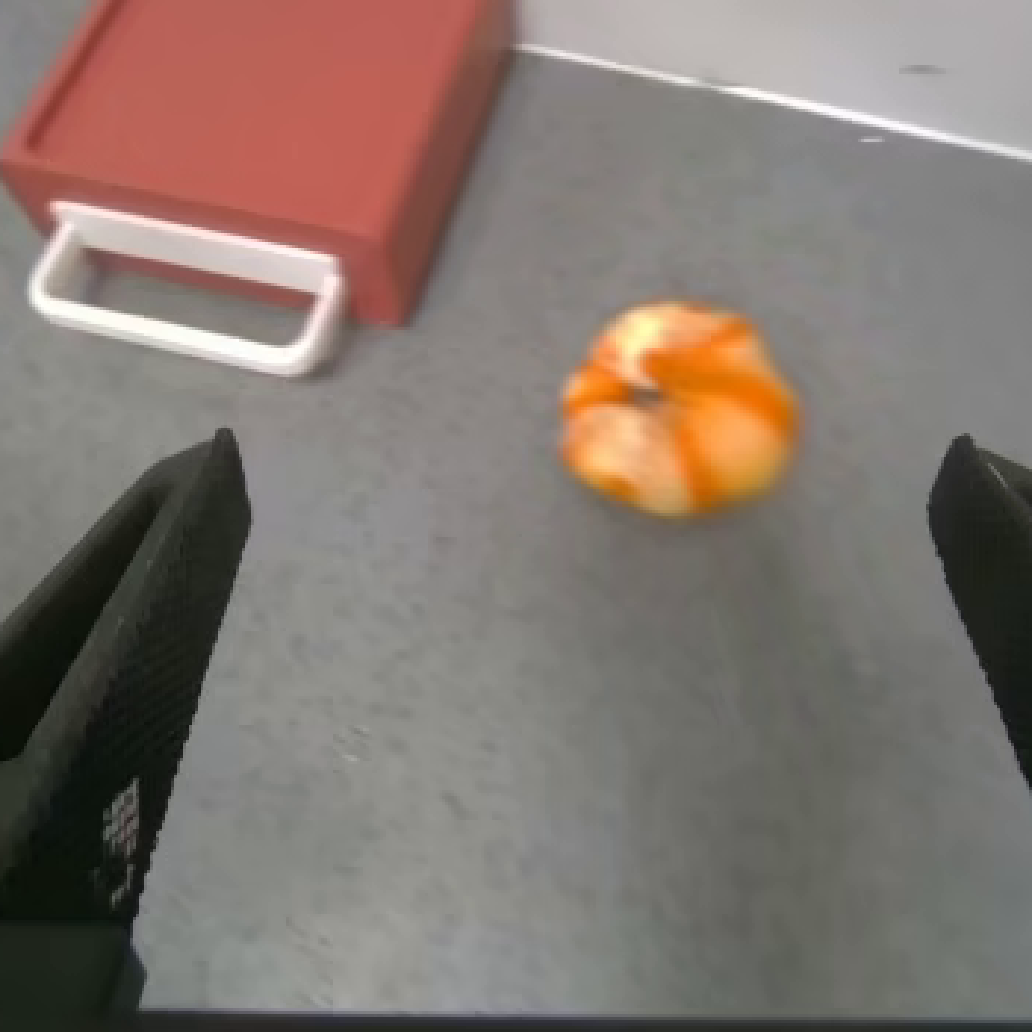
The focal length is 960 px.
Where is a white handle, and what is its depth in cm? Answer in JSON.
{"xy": [199, 249], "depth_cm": 45.9}
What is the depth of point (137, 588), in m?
0.091
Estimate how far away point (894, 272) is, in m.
0.493
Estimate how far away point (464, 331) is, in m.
0.490
